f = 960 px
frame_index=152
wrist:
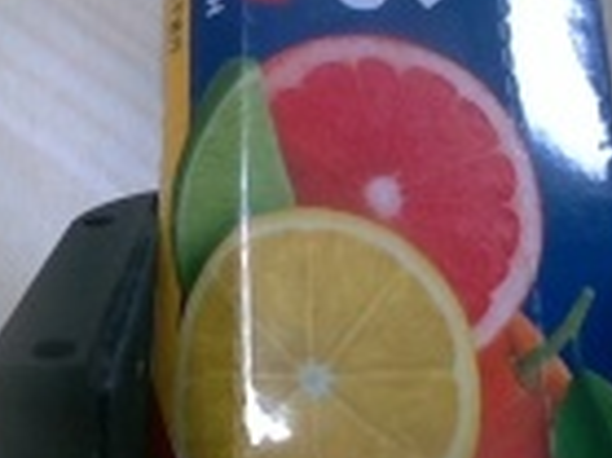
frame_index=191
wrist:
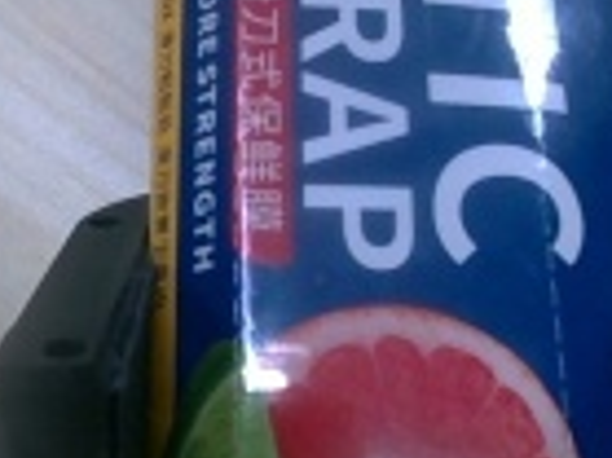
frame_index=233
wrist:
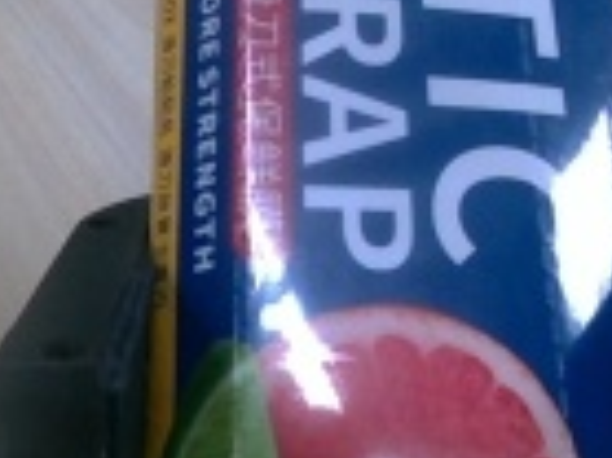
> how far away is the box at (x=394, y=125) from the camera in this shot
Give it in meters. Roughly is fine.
0.08
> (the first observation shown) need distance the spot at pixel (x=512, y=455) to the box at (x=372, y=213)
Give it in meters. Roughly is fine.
0.02
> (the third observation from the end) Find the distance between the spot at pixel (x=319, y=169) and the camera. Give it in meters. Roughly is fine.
0.08
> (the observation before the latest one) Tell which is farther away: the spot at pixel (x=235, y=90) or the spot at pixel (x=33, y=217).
spot at pixel (x=33, y=217)
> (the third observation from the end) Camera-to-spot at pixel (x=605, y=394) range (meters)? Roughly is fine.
0.08
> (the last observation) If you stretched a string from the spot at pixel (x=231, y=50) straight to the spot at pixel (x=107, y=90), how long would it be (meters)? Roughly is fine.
0.18
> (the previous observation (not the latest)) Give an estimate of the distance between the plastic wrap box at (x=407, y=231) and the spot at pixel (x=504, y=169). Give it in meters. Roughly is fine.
0.01
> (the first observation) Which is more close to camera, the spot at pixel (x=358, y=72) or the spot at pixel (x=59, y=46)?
spot at pixel (x=358, y=72)
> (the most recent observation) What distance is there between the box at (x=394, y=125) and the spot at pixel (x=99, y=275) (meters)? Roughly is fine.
0.03
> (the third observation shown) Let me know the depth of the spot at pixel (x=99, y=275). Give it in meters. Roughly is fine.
0.08
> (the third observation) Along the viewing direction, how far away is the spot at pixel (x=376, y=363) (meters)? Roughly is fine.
0.07
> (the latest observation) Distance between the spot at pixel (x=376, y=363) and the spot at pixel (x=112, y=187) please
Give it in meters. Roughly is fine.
0.18
